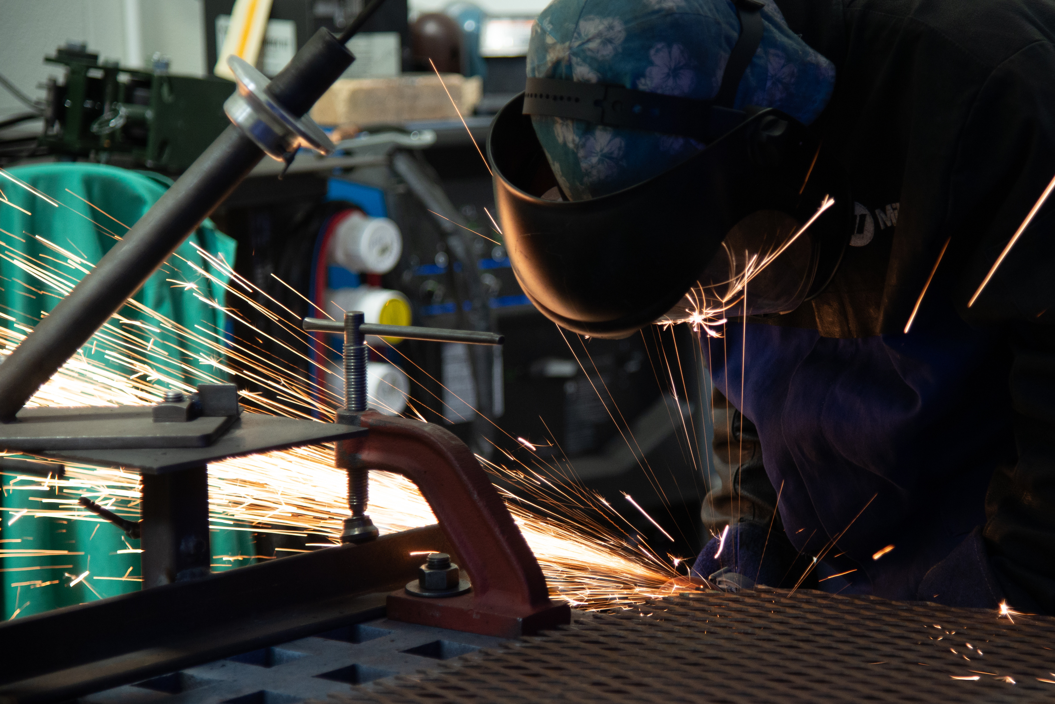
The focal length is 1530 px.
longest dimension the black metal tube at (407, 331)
14.3 cm
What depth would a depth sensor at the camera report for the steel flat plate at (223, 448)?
98.7 cm
